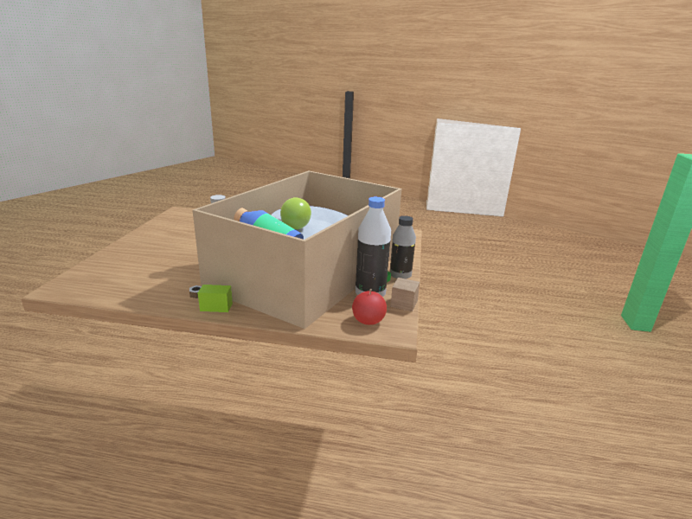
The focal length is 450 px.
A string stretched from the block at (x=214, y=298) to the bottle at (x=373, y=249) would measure 31.0 centimetres.
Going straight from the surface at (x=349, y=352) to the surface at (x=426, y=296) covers 161.0 centimetres.
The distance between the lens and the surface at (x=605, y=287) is 250.2 centimetres.
